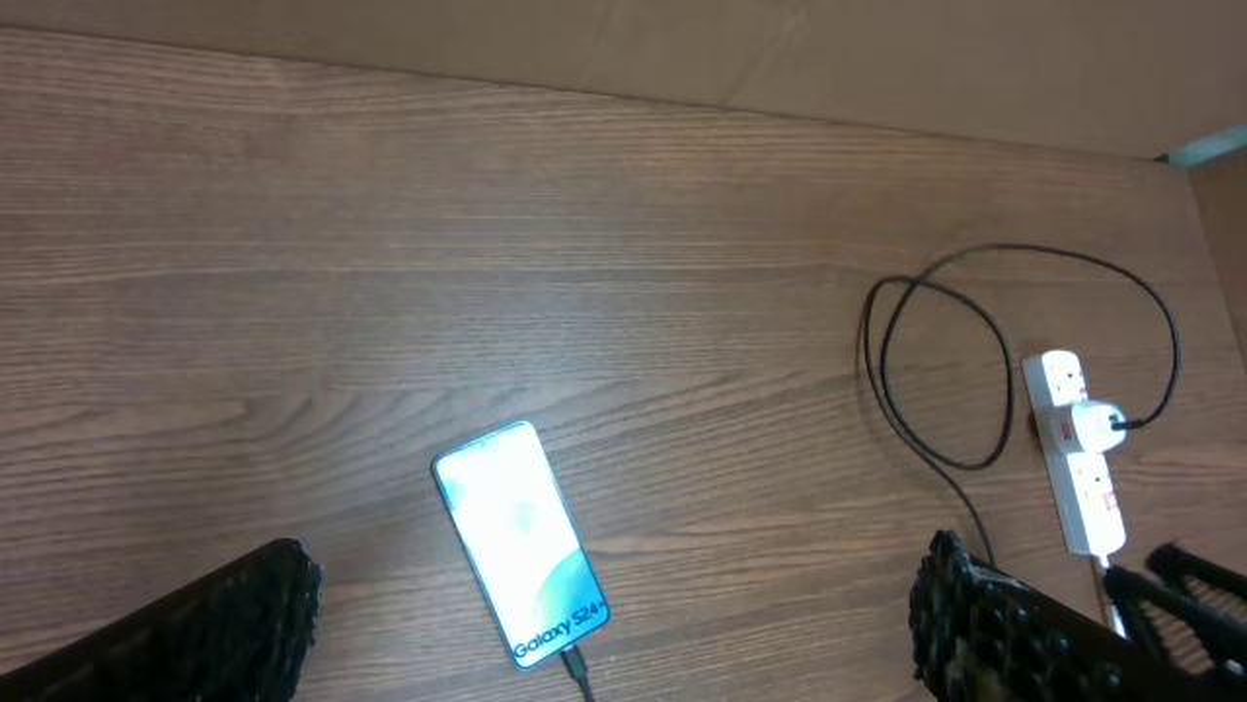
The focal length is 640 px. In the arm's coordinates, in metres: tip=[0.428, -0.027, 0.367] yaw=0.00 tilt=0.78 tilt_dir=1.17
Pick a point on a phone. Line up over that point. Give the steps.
Phone: pixel (495, 476)
Where the gripper would land: (421, 524)
Gap right in the image ~ 0.047 m
Gap up in the image ~ 0.034 m
Image right, in the arm's axes = (cos(yaw), sin(yaw)) = (cos(0.00), sin(0.00)) = (1.000, 0.000)
Image up, in the arm's axes = (-sin(yaw), cos(yaw)) = (0.000, 1.000)
Move = gap right * image right + gap up * image up = 0.047 * (1.000, 0.000) + 0.034 * (0.000, 1.000) = (0.047, 0.034) m
Goal = tip + move = (0.428, -0.027) + (0.047, 0.034) = (0.475, 0.007) m
Distance to move = sqrt(0.047**2 + 0.034**2) = 0.058 m
Lined up before the move (within 0.02 m)? 0.058 >= 0.02, so no
